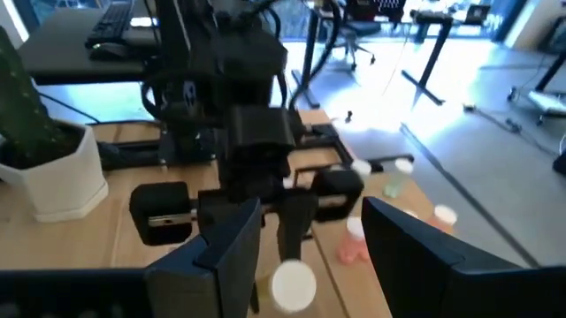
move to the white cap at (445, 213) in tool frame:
right by 17.5cm / down by 12.3cm / forward by 19.8cm
